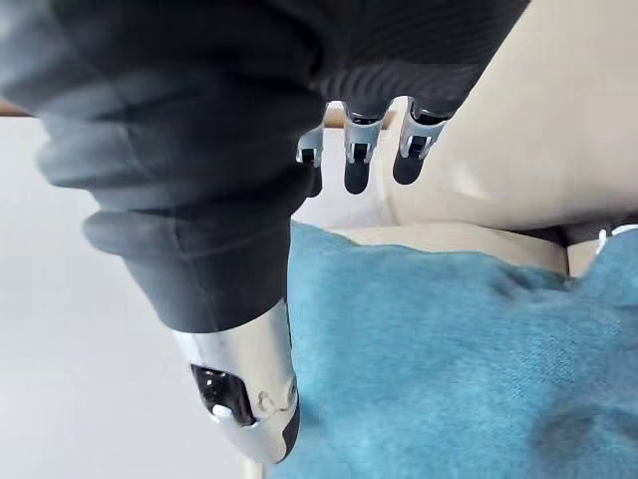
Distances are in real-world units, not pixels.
- dist the spot at [157, 282] to the spot at [430, 39]: 0.075 m.
- the spot at [358, 180] camera distance: 0.173 m.
- 3D distance between the spot at [465, 33] and the spot at [265, 215]: 0.056 m.
- sensor-to-spot at [157, 282] distance: 0.062 m.
- the spot at [265, 215] depth (from camera): 0.058 m.
- sensor-to-spot at [375, 65] distance: 0.065 m.
